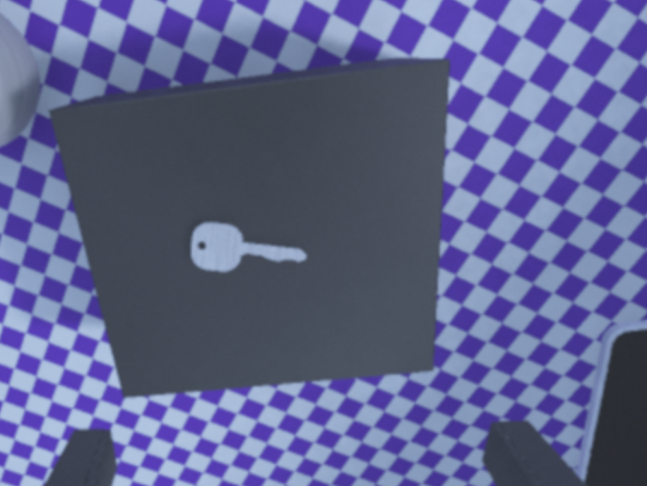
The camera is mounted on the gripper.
[request] At what distance from the camera does the box seen at x=276, y=185 appear? (Unit: centimetres) Leave out the unit.
[reply] 21.5
[request] The surface at x=629, y=11 or the key seen at x=233, y=247: which one is farther away from the camera?
[reply] surface at x=629, y=11
[request] Depth of the surface at x=399, y=120 from the viewer? (Unit: centimetres) Leave out the unit.
[reply] 21.4
